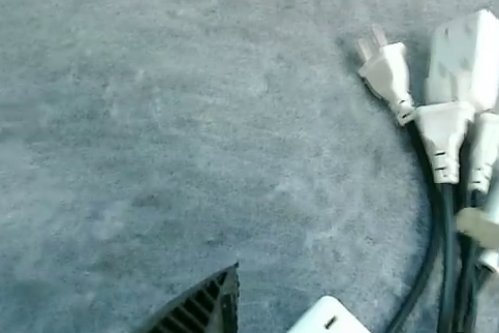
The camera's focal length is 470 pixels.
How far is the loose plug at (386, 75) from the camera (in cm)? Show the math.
True size ≈ 2.2 cm
Endpoints: (364, 79), (409, 72)
Apparent size = sqrt((409 - 364)^2 + (79 - 72)^2) = 46 px
Depth = focal length * true size / apparent size = 470 * 2.2 / 46 = 22.5 cm
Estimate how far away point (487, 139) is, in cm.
20.4
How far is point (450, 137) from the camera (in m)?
0.209
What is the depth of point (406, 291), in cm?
20.3
